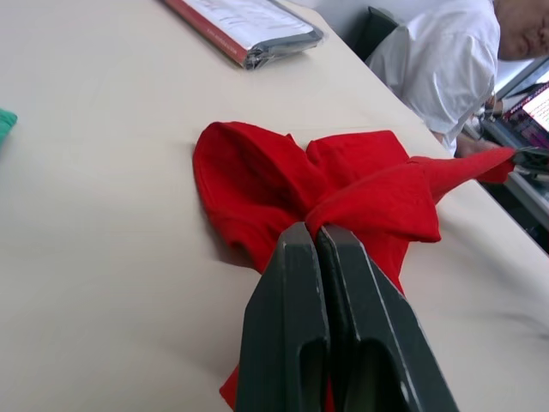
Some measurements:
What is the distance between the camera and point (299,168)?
0.224 metres.
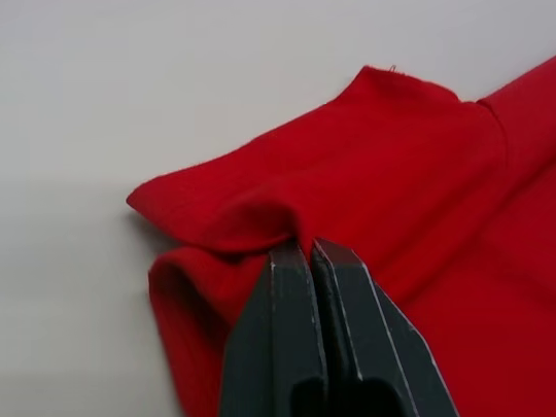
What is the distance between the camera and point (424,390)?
0.056 metres.
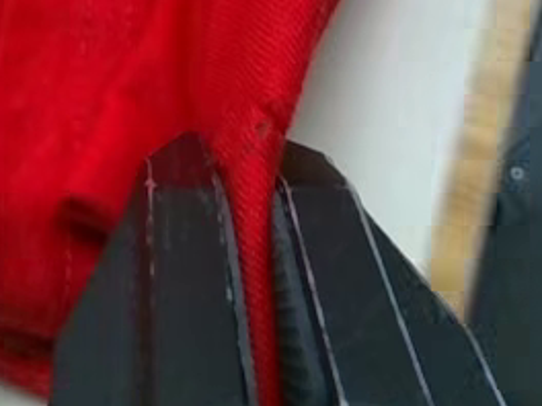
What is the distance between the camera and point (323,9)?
0.086 metres.
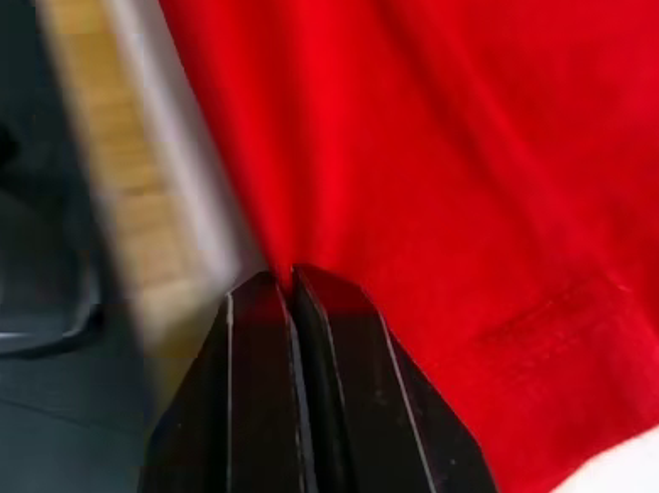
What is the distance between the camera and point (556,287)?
0.105 metres.
